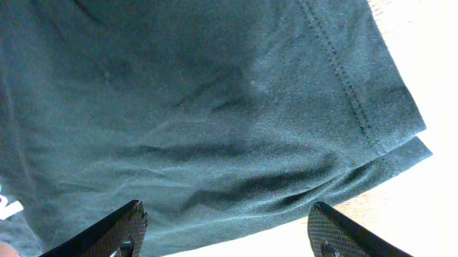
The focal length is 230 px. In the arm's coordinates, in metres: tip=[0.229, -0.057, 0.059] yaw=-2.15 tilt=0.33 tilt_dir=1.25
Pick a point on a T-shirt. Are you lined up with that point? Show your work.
T-shirt: at (222, 110)
Going straight down, the gripper lands at: (260, 132)
Offset right in the image ≈ -0.026 m
Offset up in the image ≈ 0.013 m
Image right, in the arm's axes = (cos(yaw), sin(yaw)) = (cos(-2.15), sin(-2.15)) = (-0.547, -0.837)
Image up, in the arm's axes = (-sin(yaw), cos(yaw)) = (0.837, -0.547)
Move = offset right · image right + offset up · image up = -0.026 · (-0.547, -0.837) + 0.013 · (0.837, -0.547) = (0.025, 0.015) m
Target = tip + move = (0.229, -0.057) + (0.025, 0.015) = (0.254, -0.042) m
Length of the move = √(0.025² + 0.015²) = 0.029 m
Lined up (within 0.02 m)? 0.029 ≥ 0.02, so no
